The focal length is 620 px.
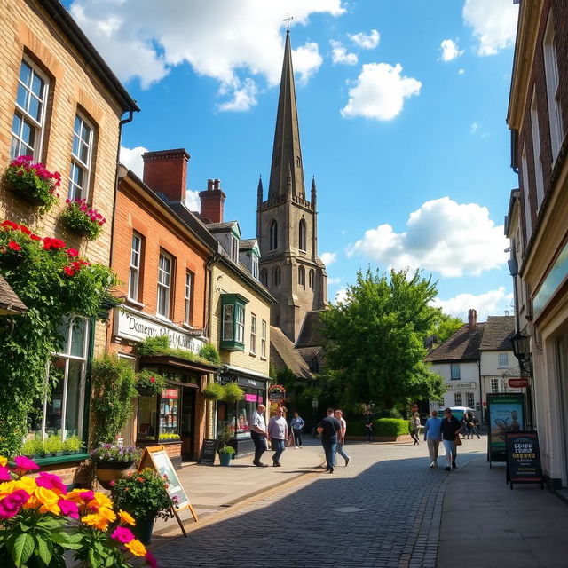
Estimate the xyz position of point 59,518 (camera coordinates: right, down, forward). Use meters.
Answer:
(-1.20, 1.25, 3.31)

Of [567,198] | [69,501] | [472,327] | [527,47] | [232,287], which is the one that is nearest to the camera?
[69,501]

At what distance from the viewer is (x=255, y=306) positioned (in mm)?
26547

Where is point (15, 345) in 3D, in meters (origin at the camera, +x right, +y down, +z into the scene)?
(-3.46, 0.79, 7.98)

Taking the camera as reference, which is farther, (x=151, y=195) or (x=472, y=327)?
(x=472, y=327)

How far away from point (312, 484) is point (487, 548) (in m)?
7.60

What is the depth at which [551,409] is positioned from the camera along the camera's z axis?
480 inches

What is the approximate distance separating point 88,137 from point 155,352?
18.3 ft

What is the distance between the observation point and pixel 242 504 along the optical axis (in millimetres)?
11305

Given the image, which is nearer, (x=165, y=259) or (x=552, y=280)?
(x=552, y=280)

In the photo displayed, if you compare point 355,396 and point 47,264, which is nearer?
point 47,264

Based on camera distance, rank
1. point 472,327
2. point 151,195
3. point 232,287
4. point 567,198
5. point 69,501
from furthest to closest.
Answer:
point 472,327
point 232,287
point 151,195
point 567,198
point 69,501

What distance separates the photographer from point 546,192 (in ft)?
33.6

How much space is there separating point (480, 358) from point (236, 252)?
108 ft

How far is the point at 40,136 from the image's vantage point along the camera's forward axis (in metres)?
9.96

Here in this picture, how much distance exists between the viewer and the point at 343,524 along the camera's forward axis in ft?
30.2

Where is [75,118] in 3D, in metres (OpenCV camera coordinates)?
(-3.78, -3.01, 11.27)

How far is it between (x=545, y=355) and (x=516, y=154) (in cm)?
630

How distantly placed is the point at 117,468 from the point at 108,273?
11.7ft

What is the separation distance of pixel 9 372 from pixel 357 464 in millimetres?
14566

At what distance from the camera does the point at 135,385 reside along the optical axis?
1405 centimetres

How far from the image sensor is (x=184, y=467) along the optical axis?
1772cm

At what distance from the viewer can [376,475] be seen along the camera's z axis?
1664cm
